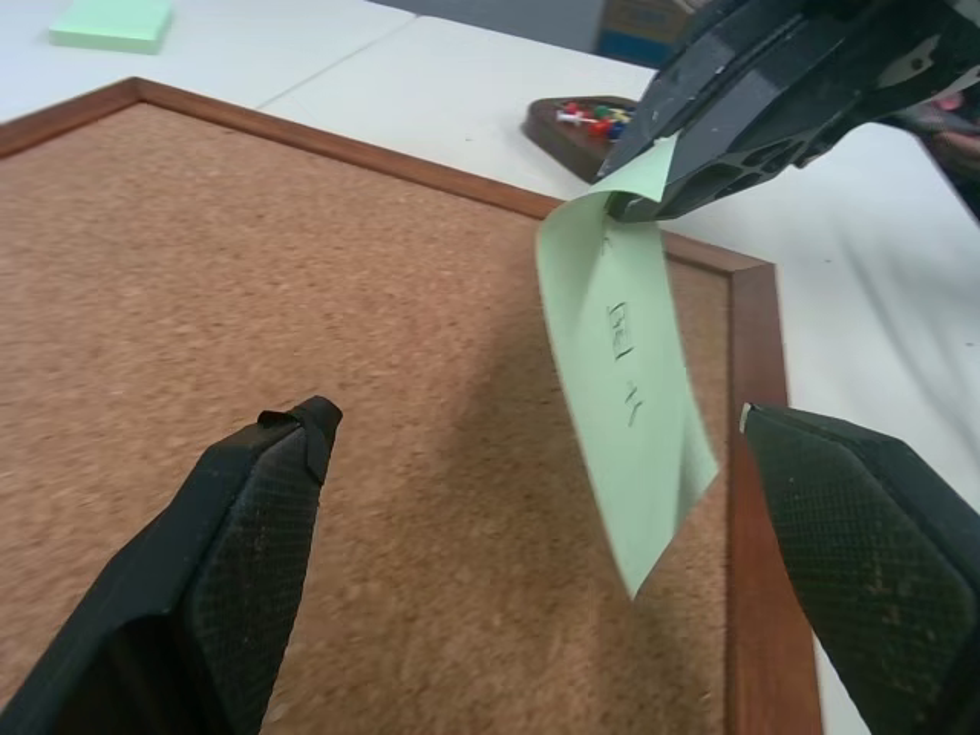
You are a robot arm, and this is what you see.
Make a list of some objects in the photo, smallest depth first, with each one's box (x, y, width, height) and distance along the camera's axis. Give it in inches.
1. cork board: [0, 100, 760, 633]; 6.9 in
2. brown wooden tray: [522, 96, 115, 88]; 11.8 in

